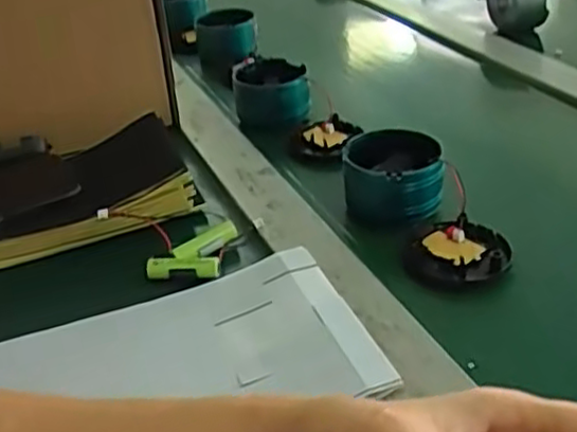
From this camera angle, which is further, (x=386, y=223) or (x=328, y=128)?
(x=328, y=128)

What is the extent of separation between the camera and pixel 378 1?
1.167 m

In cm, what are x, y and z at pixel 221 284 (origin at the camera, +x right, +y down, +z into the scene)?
(-4.6, 4.7, 49.5)

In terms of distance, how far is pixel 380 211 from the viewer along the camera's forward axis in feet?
1.794

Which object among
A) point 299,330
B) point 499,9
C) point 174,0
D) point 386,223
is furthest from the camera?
point 174,0

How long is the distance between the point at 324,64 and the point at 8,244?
92.9cm

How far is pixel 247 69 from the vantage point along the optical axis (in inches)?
29.16

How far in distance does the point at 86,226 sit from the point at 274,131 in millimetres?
237

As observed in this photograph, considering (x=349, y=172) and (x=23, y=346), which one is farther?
(x=349, y=172)

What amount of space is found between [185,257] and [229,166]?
0.159 metres

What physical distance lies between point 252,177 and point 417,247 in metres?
0.173

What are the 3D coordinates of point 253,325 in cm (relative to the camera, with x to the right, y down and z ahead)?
(-2.3, 7.0, 46.8)

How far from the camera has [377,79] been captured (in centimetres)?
133.7

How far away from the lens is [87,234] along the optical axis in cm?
53.7

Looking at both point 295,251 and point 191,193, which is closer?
point 295,251

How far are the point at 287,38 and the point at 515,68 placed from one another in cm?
53.3

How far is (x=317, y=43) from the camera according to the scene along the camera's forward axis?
132.7cm

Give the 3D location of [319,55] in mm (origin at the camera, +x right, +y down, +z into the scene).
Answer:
(57, -298, 1343)

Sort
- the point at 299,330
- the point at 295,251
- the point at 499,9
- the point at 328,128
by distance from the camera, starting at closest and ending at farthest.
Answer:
the point at 299,330 → the point at 295,251 → the point at 328,128 → the point at 499,9

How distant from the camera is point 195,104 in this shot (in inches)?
30.53

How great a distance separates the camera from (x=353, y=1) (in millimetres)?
1252

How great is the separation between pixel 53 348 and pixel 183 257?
105 mm

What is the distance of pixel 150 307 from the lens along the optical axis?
1.597 ft
